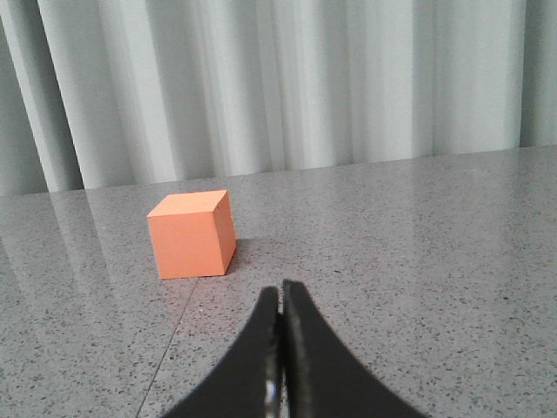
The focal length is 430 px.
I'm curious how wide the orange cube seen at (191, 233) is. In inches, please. 3.2 in
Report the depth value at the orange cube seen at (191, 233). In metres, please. 0.373 m
